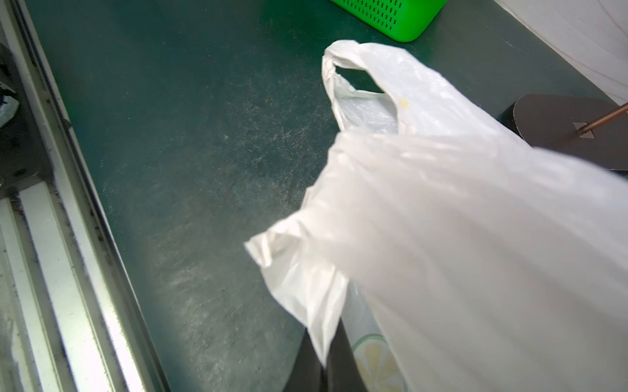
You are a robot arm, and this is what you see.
Is the spot at (286,110) more than 40 cm from where the picture was taken? (Y/N) -> N
depth from camera for the spot at (290,65) -> 32.4 cm
Which has the lower depth value, the spot at (309,371) or the spot at (289,189)? -> the spot at (309,371)
